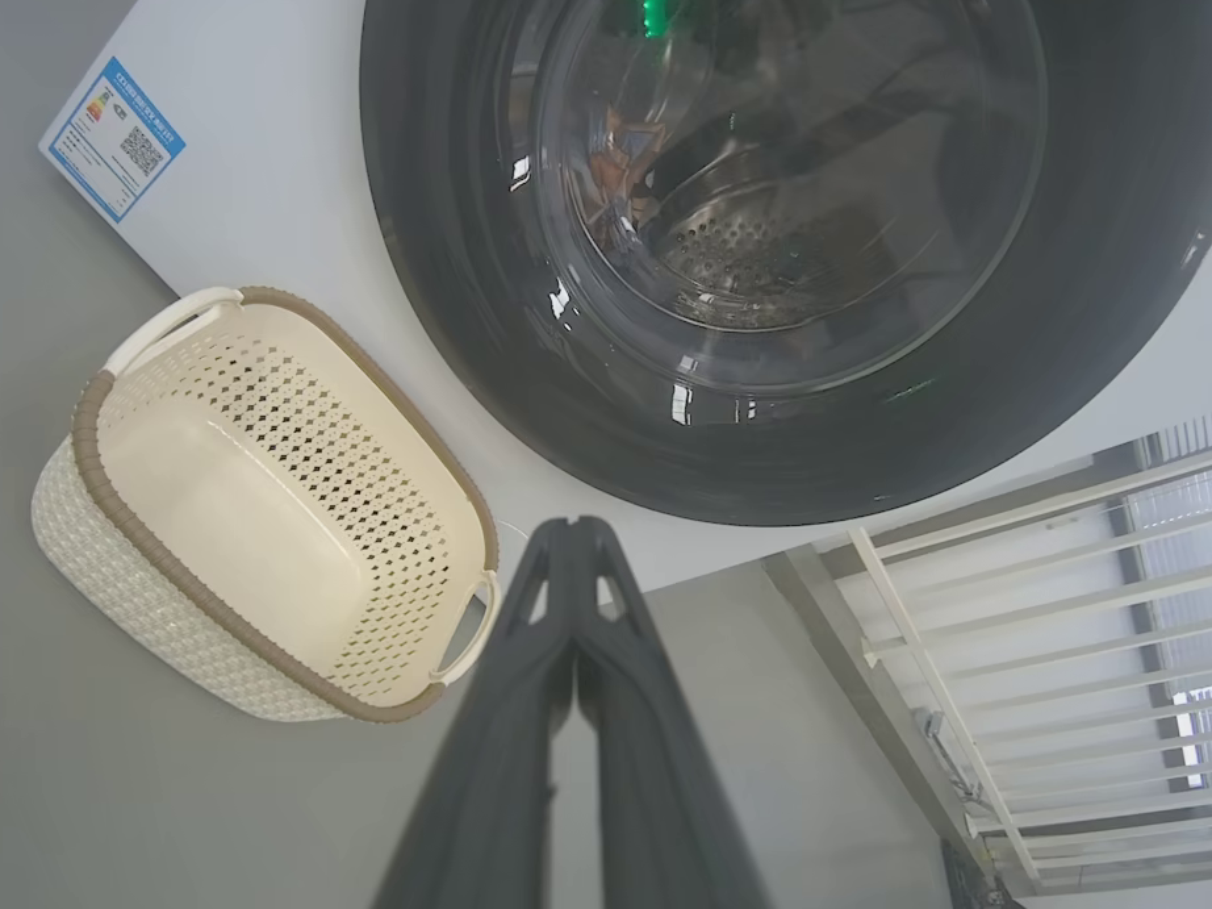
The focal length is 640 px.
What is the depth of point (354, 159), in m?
0.418
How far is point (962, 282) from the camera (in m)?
0.389
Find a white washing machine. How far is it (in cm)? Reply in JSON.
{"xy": [408, 130], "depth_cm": 37.4}
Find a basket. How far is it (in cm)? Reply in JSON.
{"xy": [260, 518], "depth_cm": 52.4}
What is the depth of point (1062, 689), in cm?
157.5
